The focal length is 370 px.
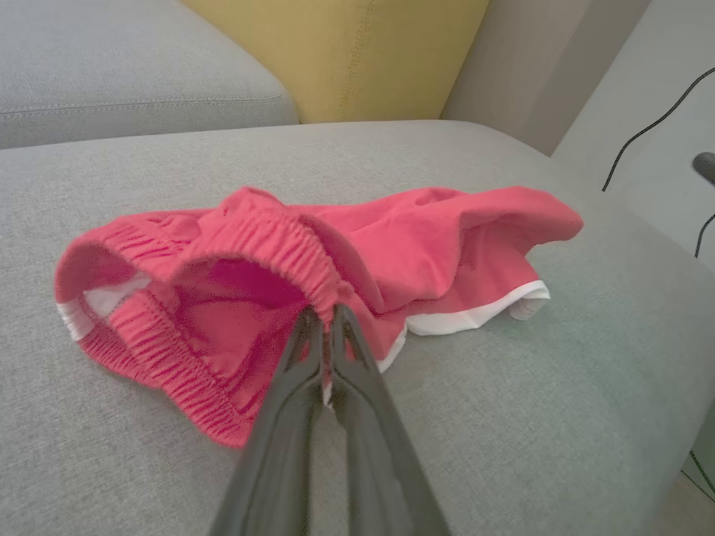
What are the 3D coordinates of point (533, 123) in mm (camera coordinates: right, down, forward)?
(352, -289, 768)

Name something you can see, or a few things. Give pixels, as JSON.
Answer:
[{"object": "waistband", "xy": [295, 254]}]

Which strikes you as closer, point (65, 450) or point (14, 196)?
point (65, 450)

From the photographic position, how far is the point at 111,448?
0.466 ft

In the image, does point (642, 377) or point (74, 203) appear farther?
point (642, 377)

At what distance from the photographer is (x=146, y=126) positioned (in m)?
0.480

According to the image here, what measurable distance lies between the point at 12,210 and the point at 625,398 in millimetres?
456

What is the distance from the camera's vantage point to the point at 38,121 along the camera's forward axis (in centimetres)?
39.9

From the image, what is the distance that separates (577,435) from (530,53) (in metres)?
0.697

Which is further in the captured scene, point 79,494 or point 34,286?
point 34,286

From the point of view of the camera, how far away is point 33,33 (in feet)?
1.532

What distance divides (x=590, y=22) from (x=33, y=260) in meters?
0.849

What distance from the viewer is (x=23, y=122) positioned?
1.278 ft

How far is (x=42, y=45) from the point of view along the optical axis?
0.453 metres

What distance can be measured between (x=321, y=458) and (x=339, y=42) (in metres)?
0.631

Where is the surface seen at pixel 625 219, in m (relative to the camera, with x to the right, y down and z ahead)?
(0.353, -0.064, 0.507)

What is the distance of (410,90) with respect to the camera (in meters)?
0.702

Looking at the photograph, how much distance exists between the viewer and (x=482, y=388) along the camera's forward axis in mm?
230
